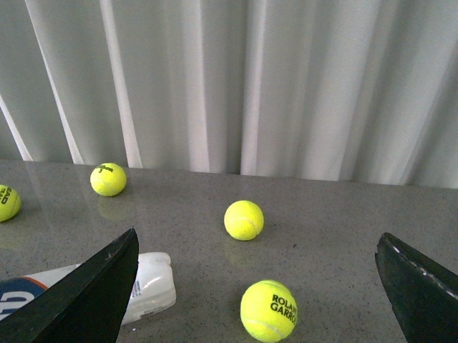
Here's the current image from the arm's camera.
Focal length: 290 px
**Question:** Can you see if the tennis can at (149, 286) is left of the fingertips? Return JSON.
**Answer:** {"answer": true}

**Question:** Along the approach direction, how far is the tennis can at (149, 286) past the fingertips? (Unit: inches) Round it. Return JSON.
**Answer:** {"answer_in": 6}

